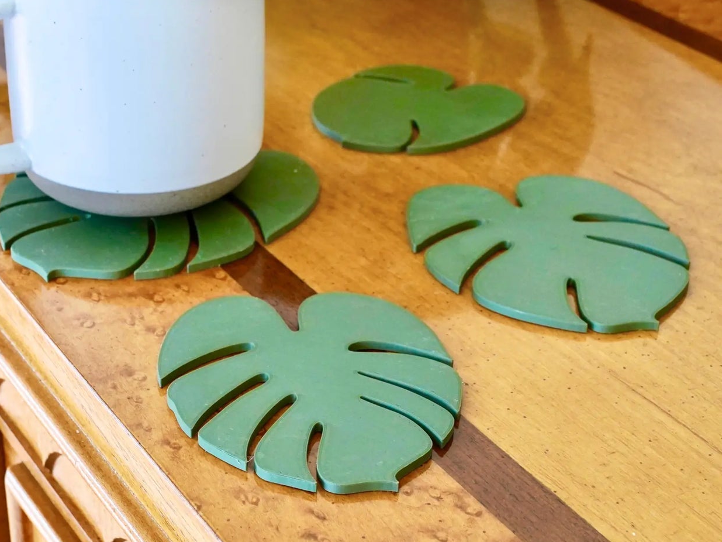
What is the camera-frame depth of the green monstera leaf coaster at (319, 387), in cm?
34.4
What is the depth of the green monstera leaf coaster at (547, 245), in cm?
41.7
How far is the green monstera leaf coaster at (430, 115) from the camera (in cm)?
52.5
